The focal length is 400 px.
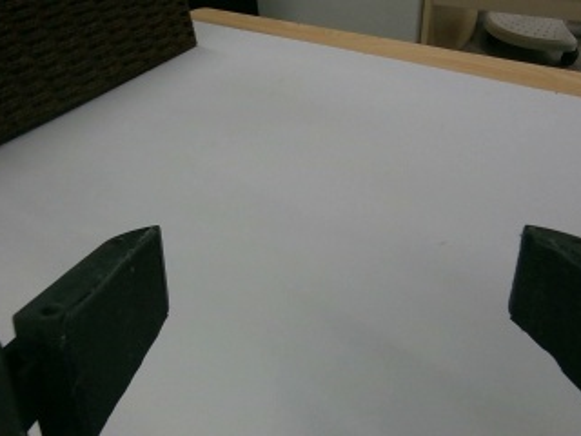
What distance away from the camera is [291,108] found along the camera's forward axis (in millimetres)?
381

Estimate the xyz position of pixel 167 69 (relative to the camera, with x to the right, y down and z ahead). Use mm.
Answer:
(-148, -179, 479)

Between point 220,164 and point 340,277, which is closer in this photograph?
point 340,277

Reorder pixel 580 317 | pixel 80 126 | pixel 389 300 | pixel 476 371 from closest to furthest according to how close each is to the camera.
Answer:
1. pixel 580 317
2. pixel 476 371
3. pixel 389 300
4. pixel 80 126

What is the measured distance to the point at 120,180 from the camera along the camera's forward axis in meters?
0.329

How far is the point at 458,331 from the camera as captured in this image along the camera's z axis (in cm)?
19.9

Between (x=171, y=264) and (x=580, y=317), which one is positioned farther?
(x=171, y=264)

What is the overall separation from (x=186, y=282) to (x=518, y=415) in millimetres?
186

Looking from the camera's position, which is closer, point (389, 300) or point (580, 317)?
point (580, 317)

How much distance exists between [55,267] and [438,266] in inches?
9.74

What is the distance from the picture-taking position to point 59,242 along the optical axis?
0.285 meters

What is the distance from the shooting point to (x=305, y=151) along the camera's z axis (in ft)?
1.072

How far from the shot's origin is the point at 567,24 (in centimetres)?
163.8

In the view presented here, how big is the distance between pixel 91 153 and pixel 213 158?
0.121 m

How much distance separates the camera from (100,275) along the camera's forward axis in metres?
0.073

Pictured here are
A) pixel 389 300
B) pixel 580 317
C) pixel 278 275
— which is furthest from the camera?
pixel 278 275

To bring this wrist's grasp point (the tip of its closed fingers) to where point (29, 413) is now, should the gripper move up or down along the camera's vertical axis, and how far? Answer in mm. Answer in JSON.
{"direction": "down", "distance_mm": 24}

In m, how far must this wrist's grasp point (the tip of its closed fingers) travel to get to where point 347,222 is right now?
0.154

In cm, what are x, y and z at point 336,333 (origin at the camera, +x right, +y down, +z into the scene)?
(2.5, 6.1, 20.8)

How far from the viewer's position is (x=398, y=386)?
184mm

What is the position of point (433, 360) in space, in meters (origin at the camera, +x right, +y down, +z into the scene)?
(0.070, 0.070, 0.190)

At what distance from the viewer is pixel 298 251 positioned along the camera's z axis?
0.824ft

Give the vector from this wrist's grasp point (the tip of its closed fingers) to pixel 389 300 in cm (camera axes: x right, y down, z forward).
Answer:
(4.3, 3.9, 10.5)

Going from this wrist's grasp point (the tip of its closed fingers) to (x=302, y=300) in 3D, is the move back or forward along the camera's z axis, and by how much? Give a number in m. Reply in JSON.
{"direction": "forward", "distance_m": 0.113}

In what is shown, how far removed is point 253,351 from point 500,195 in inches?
7.56

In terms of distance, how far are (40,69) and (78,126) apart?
6.2cm

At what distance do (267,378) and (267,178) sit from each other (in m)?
0.157
